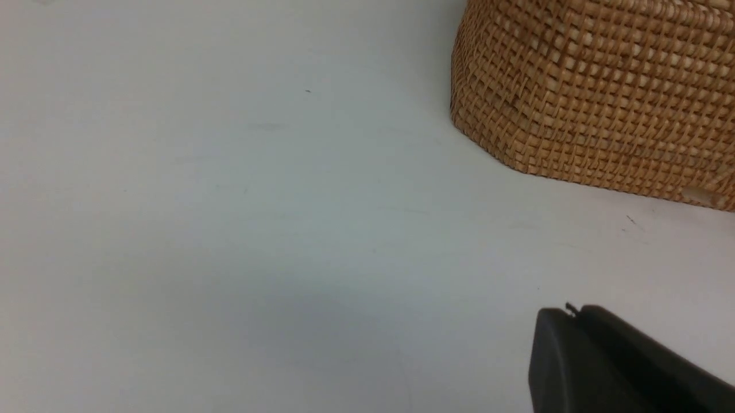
Input: Give the depth of the point at (x=243, y=172) relative to the camera. No need to be exact.
Output: Approximately 11 inches.
Input: Tell me the distance from the viewpoint to the point at (x=483, y=59). No need to be exact.
Output: Approximately 12 inches.
Input: For the point at (x=461, y=301) and the point at (x=591, y=364), which is farther from the camera?
Output: The point at (x=461, y=301).
Input: Which is nearer to the camera, would you say: the point at (x=238, y=258) or the point at (x=518, y=58)?
Output: The point at (x=238, y=258).
Input: Could you estimate how far the point at (x=515, y=289) is from the camera? No need to be exact.
Output: Approximately 10 inches.
Input: Please determine how far apart the point at (x=243, y=172) and the point at (x=461, y=301) are. No need to be exact.
Output: Approximately 5 inches.
Input: How far are the point at (x=515, y=289) and the point at (x=238, y=258) from each other? No need to be exact.
Output: Approximately 5 inches.
